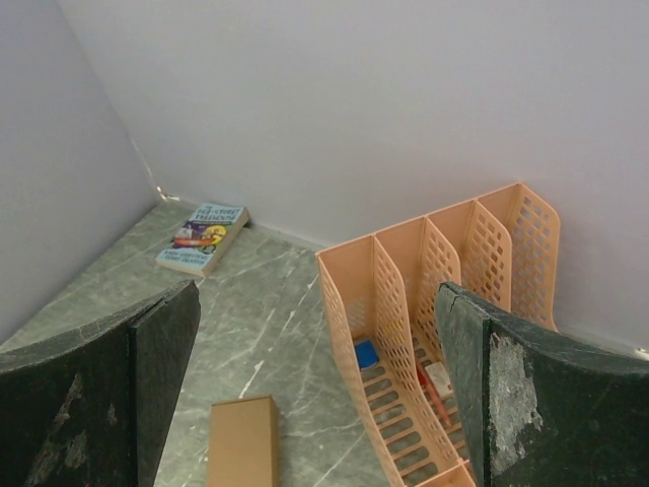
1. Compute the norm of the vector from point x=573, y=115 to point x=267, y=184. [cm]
57.7 centimeters
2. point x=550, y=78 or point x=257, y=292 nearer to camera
point x=550, y=78
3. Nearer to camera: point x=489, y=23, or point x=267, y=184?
point x=489, y=23
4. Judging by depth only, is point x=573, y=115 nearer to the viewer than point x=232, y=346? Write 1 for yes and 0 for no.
1
